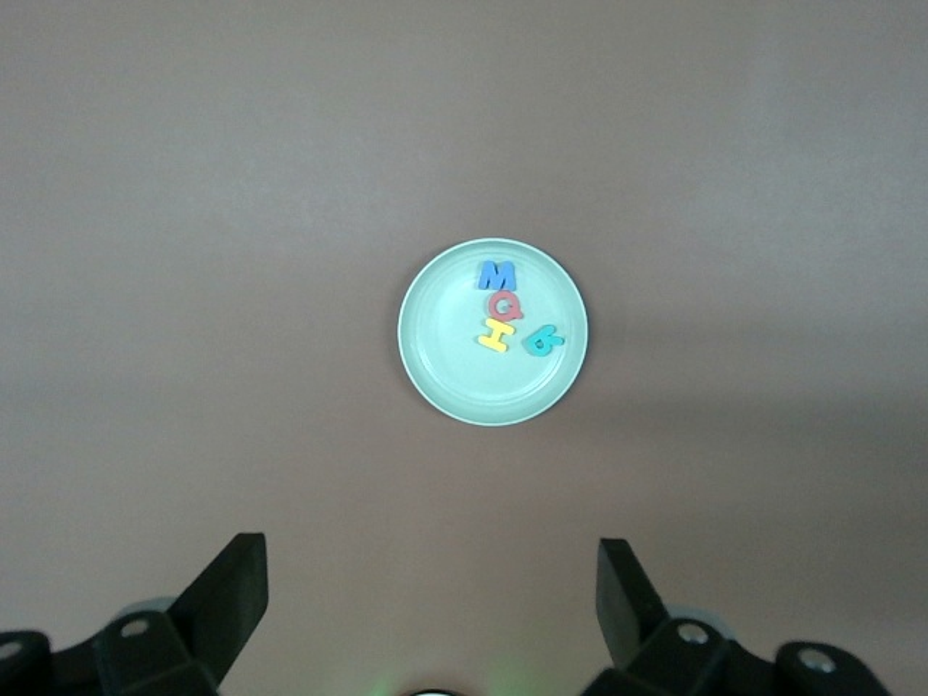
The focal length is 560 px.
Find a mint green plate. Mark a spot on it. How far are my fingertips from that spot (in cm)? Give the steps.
Where the fingertips would meet: pixel (433, 566), depth: about 16.4 cm
Mint green plate: pixel (479, 384), depth: about 62.5 cm
Forward = object depth - fingertip depth = 62.5 - 16.4 = 46.1 cm
Right of the fingertips: about 2.2 cm
Down from the fingertips: about -2.8 cm
Total distance = sqrt(forward^2 + right^2 + down^2) = sqrt(46.1^2 + 2.2^2 + (-2.8)^2) = 46.2 cm
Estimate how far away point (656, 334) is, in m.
0.613
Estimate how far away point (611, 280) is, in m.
0.604
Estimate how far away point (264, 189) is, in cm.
59.7
